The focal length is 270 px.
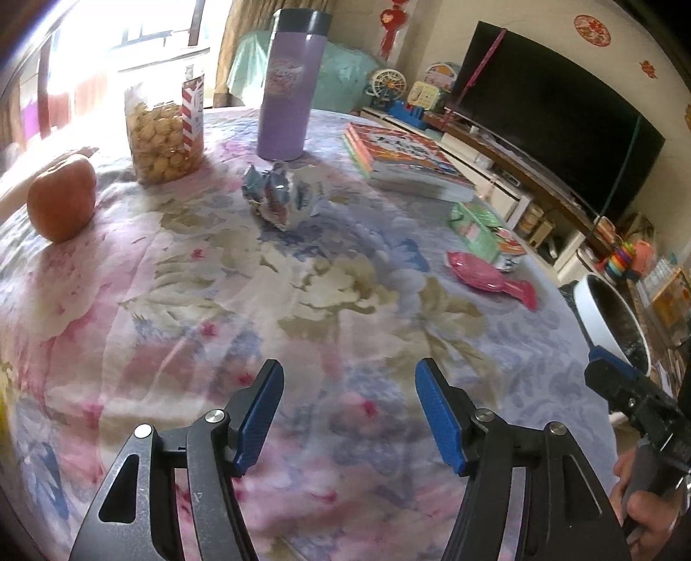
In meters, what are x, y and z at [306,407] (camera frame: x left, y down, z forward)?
(0.022, 0.059, 0.135)

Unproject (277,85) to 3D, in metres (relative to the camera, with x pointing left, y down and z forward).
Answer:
(0.074, -0.218, 0.209)

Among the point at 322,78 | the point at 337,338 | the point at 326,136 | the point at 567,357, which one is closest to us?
the point at 337,338

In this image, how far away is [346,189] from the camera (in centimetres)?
28.5

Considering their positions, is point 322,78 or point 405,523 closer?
point 405,523

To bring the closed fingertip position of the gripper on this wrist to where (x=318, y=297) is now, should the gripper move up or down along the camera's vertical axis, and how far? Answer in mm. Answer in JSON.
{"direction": "up", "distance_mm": 34}

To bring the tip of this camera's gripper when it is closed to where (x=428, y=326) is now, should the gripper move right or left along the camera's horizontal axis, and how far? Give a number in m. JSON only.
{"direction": "right", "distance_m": 0.058}

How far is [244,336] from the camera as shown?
0.499 ft

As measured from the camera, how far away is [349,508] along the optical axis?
0.342 ft

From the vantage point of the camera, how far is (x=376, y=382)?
0.503ft

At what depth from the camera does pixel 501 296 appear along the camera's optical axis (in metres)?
0.230

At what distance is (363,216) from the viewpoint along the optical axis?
0.842 ft

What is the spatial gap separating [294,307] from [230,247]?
0.247 ft

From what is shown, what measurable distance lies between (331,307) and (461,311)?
105mm

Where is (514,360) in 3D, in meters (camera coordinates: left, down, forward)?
(-0.134, 0.052, 0.186)

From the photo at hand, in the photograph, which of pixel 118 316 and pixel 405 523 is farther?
pixel 118 316

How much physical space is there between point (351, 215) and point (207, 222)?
135 millimetres

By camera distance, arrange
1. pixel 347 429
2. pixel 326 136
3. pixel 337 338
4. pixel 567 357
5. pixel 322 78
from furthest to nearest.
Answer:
1. pixel 322 78
2. pixel 326 136
3. pixel 567 357
4. pixel 337 338
5. pixel 347 429

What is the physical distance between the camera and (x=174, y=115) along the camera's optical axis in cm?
17.8

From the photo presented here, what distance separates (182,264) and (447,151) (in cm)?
141.7

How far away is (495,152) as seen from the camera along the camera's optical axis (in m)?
1.049

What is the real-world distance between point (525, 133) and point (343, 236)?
1.465m

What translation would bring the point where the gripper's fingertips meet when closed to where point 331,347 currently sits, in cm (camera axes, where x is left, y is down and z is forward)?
(1.0, -0.4, 3.1)

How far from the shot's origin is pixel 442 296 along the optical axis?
21.2cm

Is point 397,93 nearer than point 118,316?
No

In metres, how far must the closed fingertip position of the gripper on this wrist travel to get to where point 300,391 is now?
0.033

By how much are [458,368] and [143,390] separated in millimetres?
200
